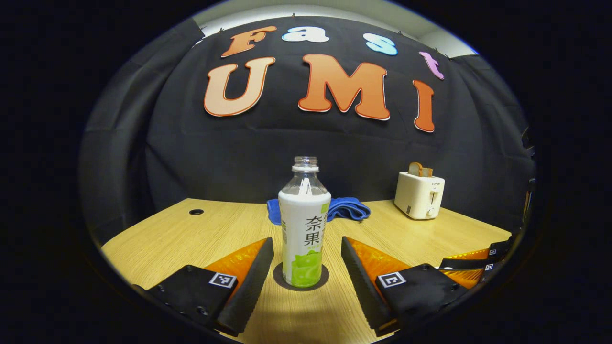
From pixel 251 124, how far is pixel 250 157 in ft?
0.454

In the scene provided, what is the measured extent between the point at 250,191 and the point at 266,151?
0.193 m

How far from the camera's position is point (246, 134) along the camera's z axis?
1.664 ft

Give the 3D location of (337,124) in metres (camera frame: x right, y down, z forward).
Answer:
(0.118, -0.217, 0.539)

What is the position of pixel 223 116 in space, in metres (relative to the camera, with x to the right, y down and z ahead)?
(-0.311, -0.251, 0.475)

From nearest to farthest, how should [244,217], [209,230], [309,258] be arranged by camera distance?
[309,258], [209,230], [244,217]

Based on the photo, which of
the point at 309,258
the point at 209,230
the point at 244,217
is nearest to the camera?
the point at 309,258

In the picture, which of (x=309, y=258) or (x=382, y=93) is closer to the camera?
(x=309, y=258)

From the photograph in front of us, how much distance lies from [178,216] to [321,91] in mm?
715

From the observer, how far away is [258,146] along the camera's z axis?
0.527 m

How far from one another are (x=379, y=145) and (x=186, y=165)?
80.7 cm

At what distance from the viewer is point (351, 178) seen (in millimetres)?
594

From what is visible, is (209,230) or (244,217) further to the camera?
(244,217)

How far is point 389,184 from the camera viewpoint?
61.8 cm

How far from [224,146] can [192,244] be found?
404 mm

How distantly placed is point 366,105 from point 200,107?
670mm

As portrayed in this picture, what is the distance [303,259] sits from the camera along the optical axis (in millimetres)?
156

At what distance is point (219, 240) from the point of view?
0.975 feet

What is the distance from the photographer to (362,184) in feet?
1.973

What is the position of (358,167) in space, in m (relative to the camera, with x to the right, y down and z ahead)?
(0.208, -0.034, 0.581)

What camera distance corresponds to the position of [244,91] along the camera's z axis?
461 millimetres

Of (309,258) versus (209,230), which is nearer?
(309,258)

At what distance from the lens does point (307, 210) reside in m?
0.143
